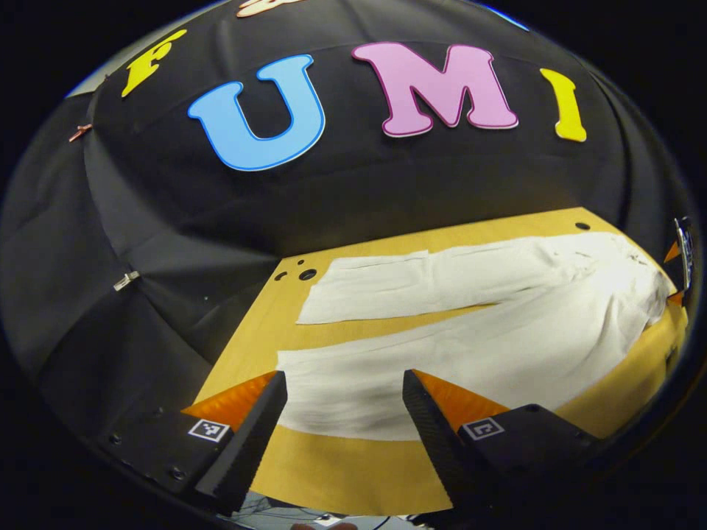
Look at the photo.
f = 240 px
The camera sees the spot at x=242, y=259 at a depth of 62.2 cm.
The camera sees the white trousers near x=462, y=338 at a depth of 31.2 cm.
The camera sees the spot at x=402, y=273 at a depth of 48.7 cm.
